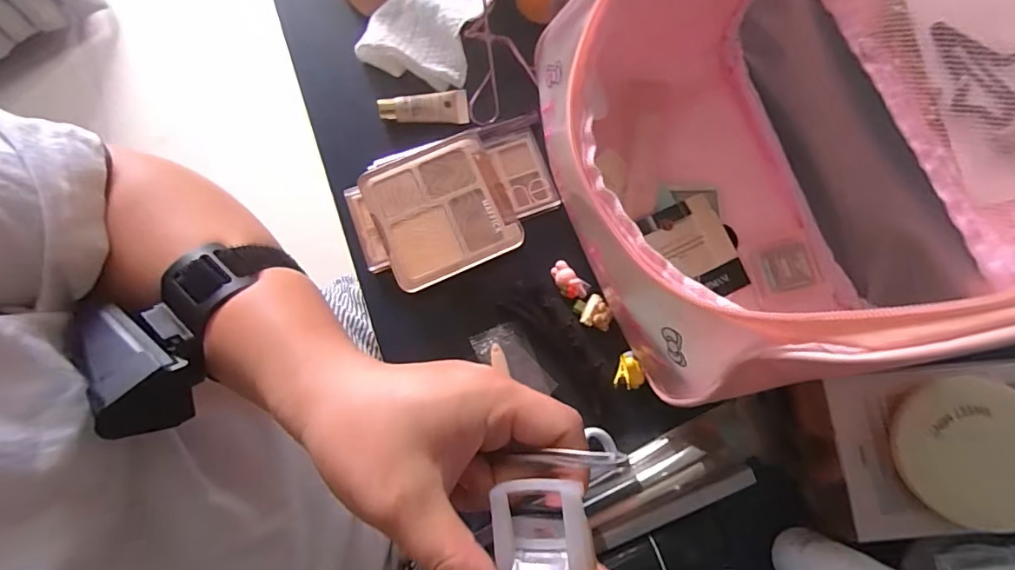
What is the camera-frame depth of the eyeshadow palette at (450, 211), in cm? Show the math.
Opposite edges: (385, 251), (509, 198)
Actual size across the line of sight ≈ 8.3 cm
Size in the image = √((509 - 385)² + (251 - 198)²) = 135 px
Focal length ≈ 500 px
Distance from the camera = focal length × actual size / size in the image = 500 × 8.3 / 135 = 30.7 cm
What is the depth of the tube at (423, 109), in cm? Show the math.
Opposite edges: (379, 117), (468, 105)
Actual size across the line of sight ≈ 6.0 cm
Size in the image = √((468 - 379)² + (117 - 105)²) = 90 px
Distance from the camera = focal length × actual size / size in the image = 500 × 6.0 / 90 = 33.3 cm
